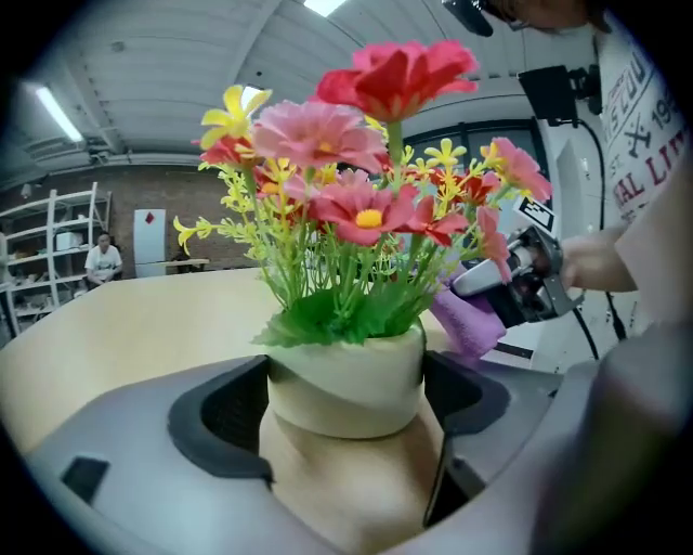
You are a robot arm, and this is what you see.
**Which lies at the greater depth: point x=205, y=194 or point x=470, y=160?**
point x=205, y=194

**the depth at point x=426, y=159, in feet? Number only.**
6.3

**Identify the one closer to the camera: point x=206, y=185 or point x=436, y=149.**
point x=436, y=149

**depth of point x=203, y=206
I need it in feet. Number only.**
8.2

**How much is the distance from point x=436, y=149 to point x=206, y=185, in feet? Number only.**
13.7

